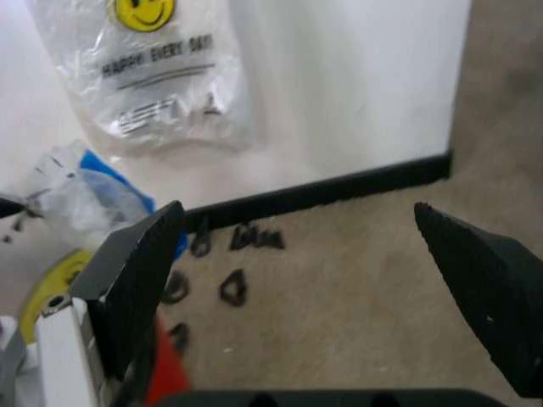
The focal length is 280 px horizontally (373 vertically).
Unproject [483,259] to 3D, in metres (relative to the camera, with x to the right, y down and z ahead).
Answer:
(0.066, 0.012, 0.083)

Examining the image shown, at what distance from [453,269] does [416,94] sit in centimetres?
50.5

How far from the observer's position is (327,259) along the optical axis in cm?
54.0

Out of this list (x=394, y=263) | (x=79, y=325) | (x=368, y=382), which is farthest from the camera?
(x=394, y=263)

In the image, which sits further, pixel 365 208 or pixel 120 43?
pixel 365 208

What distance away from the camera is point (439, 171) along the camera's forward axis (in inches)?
23.30

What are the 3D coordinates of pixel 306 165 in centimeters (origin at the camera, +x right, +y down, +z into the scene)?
(8.0, -6.4, 58.7)

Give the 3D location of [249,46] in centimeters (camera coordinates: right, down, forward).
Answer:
(-3.3, -20.7, 47.5)

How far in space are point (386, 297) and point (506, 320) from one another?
1.385ft

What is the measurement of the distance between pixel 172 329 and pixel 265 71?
393mm

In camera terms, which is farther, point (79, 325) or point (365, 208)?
point (365, 208)

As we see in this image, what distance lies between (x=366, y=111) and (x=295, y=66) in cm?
15.7

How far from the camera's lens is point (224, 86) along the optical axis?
1.288 ft

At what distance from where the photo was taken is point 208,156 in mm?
575

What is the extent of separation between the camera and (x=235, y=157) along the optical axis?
1.889ft

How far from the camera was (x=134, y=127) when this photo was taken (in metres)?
0.481

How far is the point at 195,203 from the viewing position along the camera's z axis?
629mm

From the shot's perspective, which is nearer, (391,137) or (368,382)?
(368,382)

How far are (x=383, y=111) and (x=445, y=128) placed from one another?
13.9cm

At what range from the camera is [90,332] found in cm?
6.8

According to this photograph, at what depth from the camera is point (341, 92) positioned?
0.515 m

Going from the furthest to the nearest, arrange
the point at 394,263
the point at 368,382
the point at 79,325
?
the point at 394,263 → the point at 368,382 → the point at 79,325

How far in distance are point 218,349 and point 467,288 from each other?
44.2 centimetres
